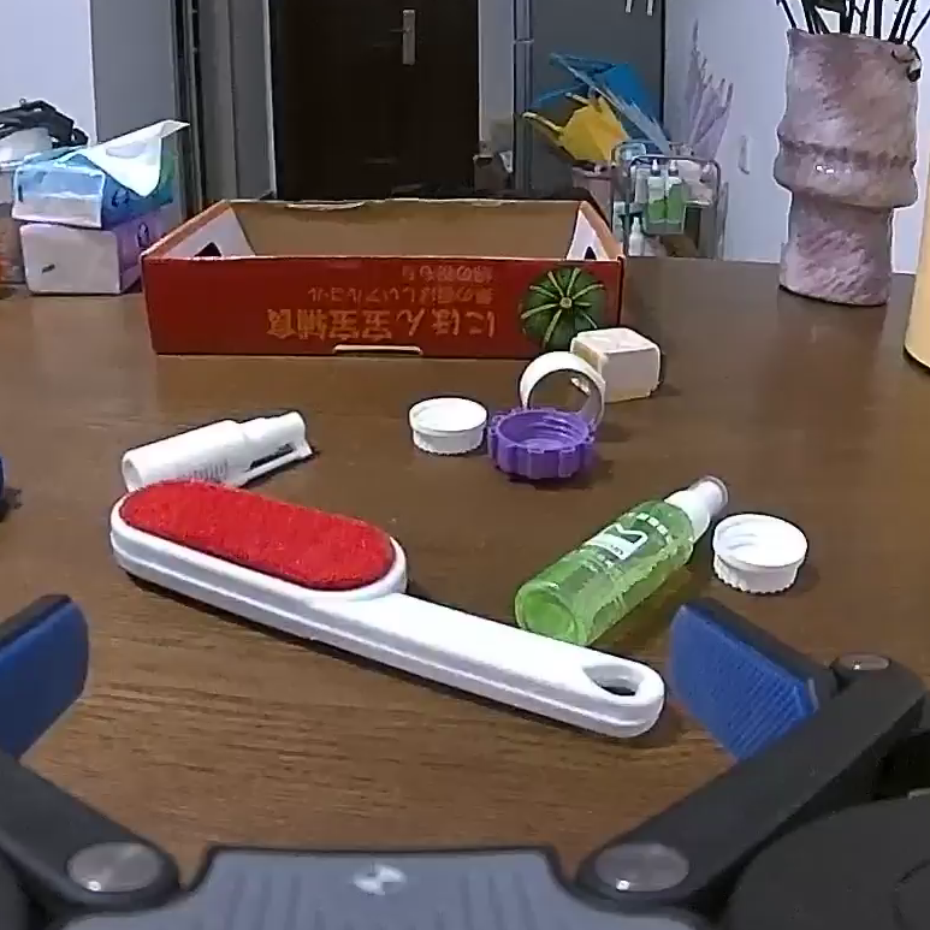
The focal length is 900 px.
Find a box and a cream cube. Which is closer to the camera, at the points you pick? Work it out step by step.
Box: pixel (424, 277), depth ≈ 58.1 cm
Cream cube: pixel (623, 357), depth ≈ 52.3 cm
Compare the depths: 52.3 < 58.1
Closer: cream cube
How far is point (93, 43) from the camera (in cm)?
282.8
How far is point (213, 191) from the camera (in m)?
4.262
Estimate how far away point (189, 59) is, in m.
3.924
